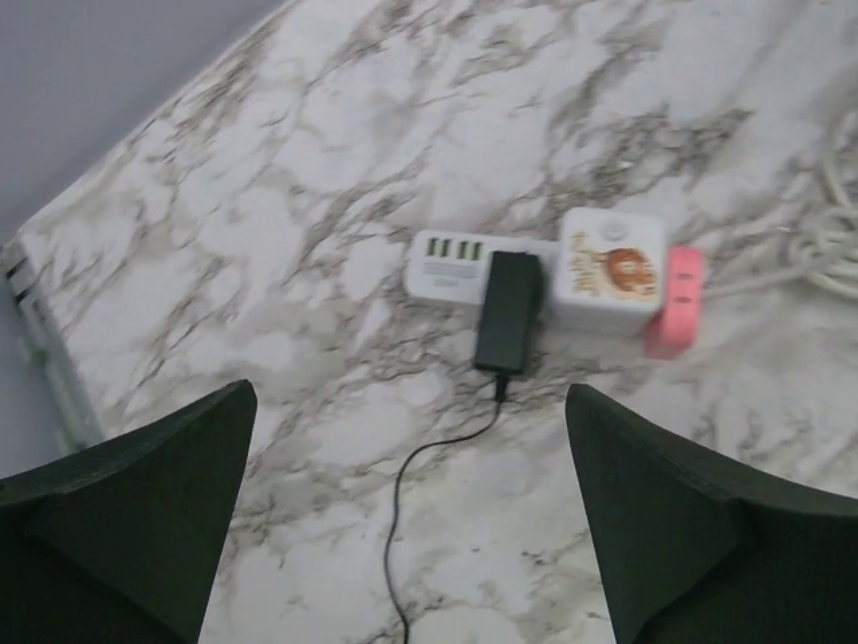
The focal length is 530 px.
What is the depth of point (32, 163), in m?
0.47
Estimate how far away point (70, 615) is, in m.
0.07
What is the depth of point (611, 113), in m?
0.38
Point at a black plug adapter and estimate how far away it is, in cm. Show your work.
Pixel: (516, 281)
Endpoints: (498, 375), (521, 252)
Span in pixels = sqrt((521 - 498)**2 + (375 - 252)**2) = 125 px
Physical span ~ 7.2 cm
Distance = focal length * physical span / span in pixels = 530 * 7.2 / 125 = 30.5 cm
